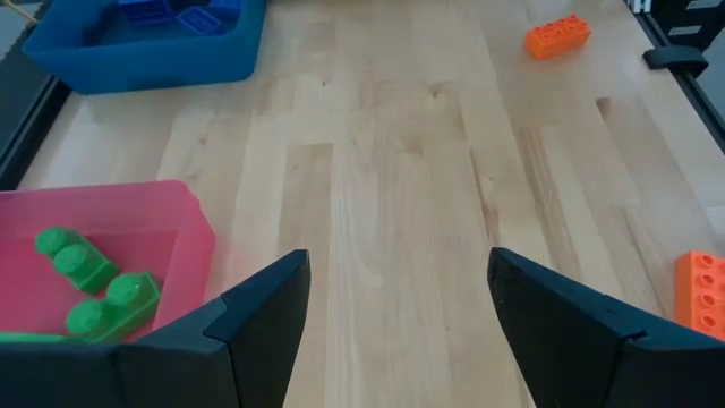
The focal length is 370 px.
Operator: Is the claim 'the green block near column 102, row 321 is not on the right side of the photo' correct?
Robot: yes
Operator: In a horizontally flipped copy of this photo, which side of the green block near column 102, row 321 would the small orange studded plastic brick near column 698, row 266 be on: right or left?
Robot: left
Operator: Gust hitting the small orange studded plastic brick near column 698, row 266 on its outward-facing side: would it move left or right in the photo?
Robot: left
